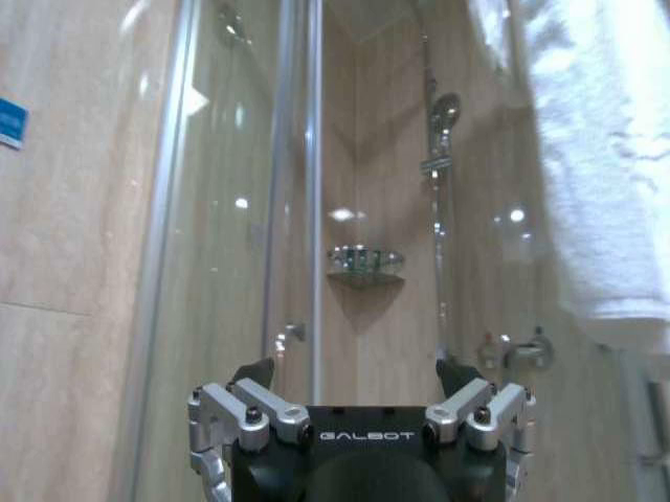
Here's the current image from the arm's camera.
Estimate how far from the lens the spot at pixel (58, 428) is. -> I'd estimate 57.3 centimetres.
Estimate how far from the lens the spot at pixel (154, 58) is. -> I'd estimate 78.3 centimetres.
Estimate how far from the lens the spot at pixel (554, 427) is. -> I'd estimate 85.2 centimetres.
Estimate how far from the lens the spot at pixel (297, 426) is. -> I'd estimate 11.7 centimetres.
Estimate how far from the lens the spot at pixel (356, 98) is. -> I'd estimate 141.6 centimetres.
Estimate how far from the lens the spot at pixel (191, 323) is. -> I'd estimate 72.7 centimetres.
